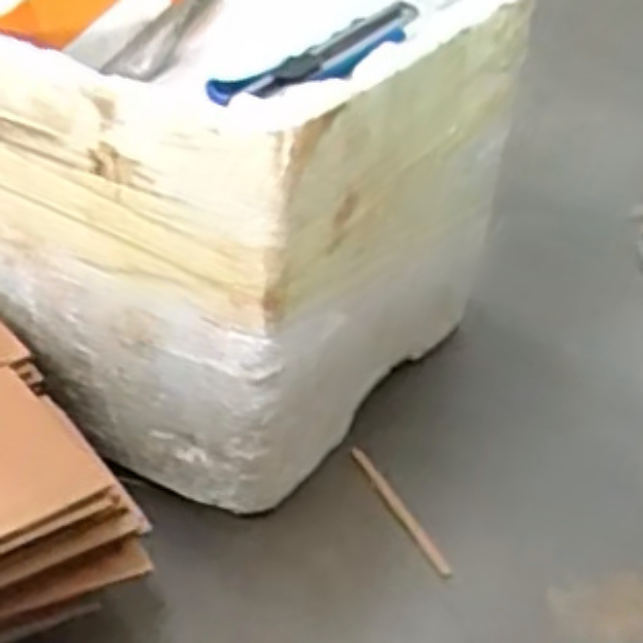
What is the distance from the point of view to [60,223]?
73.4 cm

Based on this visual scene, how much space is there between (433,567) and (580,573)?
3.85 inches

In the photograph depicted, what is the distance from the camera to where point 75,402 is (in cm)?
82.2

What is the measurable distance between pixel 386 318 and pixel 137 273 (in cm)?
20.7

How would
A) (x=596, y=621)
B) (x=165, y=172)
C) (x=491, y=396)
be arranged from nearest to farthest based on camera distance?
(x=165, y=172)
(x=596, y=621)
(x=491, y=396)

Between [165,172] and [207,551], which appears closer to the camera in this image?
[165,172]

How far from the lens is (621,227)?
48.07 inches

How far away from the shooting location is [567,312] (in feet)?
3.496

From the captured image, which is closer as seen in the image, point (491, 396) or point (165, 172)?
point (165, 172)

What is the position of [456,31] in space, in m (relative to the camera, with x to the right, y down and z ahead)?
(0.089, -0.191, 0.782)

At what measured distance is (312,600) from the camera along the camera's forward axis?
0.732 meters

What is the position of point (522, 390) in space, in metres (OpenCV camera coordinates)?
(0.167, 0.058, 0.979)

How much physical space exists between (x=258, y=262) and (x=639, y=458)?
401 mm

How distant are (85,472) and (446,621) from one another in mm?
249

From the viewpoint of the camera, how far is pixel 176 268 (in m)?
0.699

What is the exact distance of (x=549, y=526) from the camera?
2.722 feet

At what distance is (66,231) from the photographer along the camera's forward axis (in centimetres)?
73.5

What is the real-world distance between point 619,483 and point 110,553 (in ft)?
1.353

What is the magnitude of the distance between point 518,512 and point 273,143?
35.6cm

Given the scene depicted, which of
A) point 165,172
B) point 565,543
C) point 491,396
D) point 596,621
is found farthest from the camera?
point 491,396

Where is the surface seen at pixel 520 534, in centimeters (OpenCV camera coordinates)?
(14.0, 15.0, 82.1)

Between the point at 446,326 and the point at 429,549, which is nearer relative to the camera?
the point at 429,549

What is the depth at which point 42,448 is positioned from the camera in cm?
66.5
